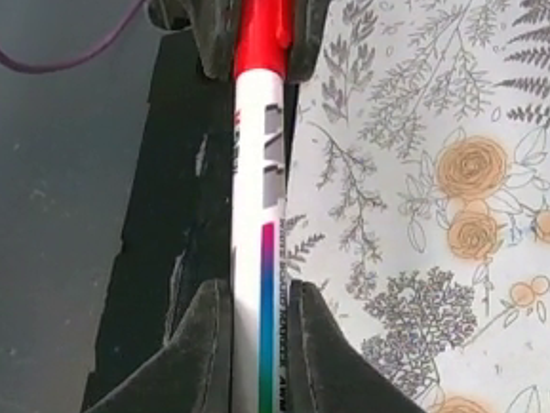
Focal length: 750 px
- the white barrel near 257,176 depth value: 14 cm
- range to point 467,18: 46 cm
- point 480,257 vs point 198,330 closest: point 198,330
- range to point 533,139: 41 cm
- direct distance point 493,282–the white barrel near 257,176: 27 cm
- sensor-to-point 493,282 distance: 38 cm
